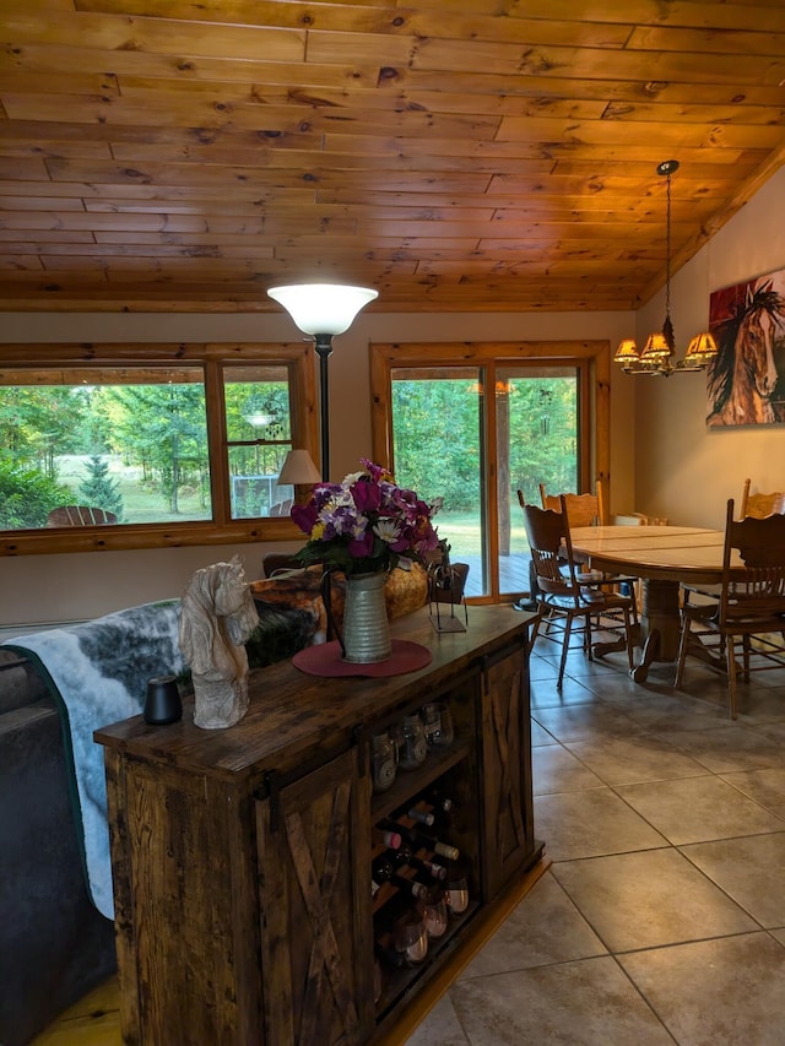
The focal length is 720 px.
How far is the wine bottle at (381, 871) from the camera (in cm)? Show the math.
Endpoints: (382, 854), (382, 883)
Real span ≈ 7.5 cm
Span in the image = 883 − 854 = 29 px
Depth = focal length × real span ÷ span in the image = 720 × 7.5 ÷ 29 = 186.2 cm
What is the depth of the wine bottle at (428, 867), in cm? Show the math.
Endpoints: (410, 858), (445, 876)
Real span ≈ 10.5 cm
Span in the image = √((445 − 410)² + (876 − 858)²) = 39 px
Depth = focal length × real span ÷ span in the image = 720 × 10.5 ÷ 39 = 193.8 cm
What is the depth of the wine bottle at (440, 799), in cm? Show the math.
Endpoints: (442, 782), (442, 815)
Real span ≈ 9.2 cm
Span in the image = 815 − 782 = 33 px
Depth = focal length × real span ÷ span in the image = 720 × 9.2 ÷ 33 = 200.7 cm
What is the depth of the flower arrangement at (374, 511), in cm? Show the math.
Endpoints: (291, 517), (432, 517)
Real span ≈ 33.0 cm
Span in the image = 432 − 291 = 141 px
Depth = focal length × real span ÷ span in the image = 720 × 33.0 ÷ 141 = 168.5 cm
